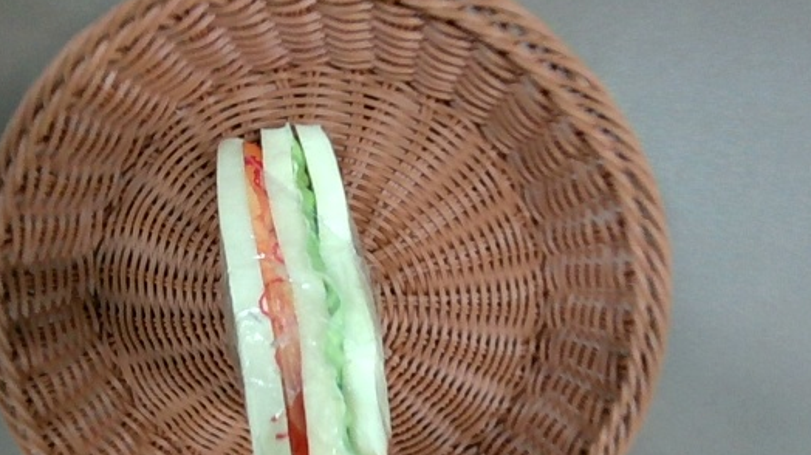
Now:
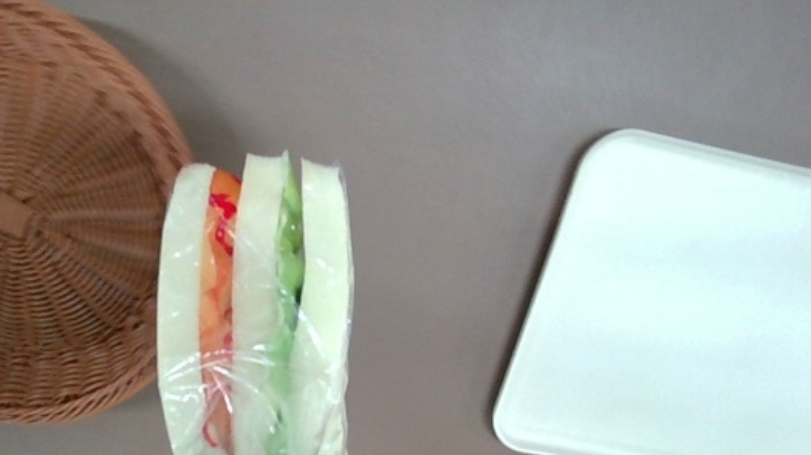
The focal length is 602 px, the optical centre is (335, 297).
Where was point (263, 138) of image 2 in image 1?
[691, 252]
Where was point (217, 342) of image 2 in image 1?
moved
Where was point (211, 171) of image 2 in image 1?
moved
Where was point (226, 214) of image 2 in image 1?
moved
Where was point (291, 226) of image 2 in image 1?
moved
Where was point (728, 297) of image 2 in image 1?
out of view
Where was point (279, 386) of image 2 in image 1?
moved
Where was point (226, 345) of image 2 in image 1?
moved
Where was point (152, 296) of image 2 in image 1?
[484, 447]
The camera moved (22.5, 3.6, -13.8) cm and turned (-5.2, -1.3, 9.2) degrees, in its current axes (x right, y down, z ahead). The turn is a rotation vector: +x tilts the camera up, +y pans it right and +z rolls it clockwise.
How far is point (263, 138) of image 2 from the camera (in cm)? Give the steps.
Match in image 1: (691, 252)
Lens distortion: small
Corrected for the turn = (691, 252) rotated by (5.2, 1.3, -9.2) degrees = (699, 136)
Disparity in x = 699 − 263 = 436 px
Pixels from centre = 699 − 335 = 364 px
Depth = (focal length × move right − pixels from centre × move ahead) ÷ disparity = (602 × 22.5 − 364 × (-13.8)) ÷ 436 = (13545 − (-5023.2)) ÷ 436 = 18568.2 ÷ 436 = 42.6 cm
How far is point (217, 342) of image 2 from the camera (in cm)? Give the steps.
Match in image 1: it moved, so can't triangulate
Depth by eye ≈ 13.5 cm
